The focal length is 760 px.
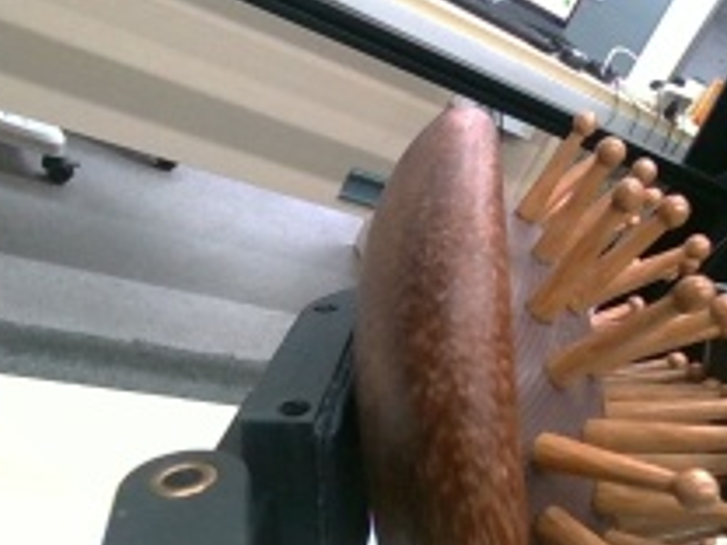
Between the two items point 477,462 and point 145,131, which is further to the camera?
point 145,131

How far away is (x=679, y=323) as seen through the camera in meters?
0.091

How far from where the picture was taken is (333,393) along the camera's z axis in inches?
3.47

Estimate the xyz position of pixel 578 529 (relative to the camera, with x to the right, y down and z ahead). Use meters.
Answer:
(0.024, 0.029, 0.082)

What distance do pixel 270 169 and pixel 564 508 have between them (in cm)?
132.9

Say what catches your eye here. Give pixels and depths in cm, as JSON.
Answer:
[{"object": "brush", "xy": [491, 459], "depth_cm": 7.0}]

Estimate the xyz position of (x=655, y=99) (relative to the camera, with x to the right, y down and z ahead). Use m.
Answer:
(0.628, -0.373, 1.577)

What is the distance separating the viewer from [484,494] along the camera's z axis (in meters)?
0.069

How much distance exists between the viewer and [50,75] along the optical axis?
1.217 m

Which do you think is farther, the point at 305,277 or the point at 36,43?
the point at 305,277

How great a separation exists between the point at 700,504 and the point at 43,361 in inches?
52.30

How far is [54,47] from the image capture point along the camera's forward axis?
47.00 inches

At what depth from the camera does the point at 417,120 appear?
1.381 meters

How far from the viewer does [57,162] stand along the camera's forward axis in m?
1.755

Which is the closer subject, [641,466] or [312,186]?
[641,466]

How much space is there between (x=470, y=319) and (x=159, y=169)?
2.036 metres

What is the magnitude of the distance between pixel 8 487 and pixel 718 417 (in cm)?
27.1

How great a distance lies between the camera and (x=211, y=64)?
1.254m
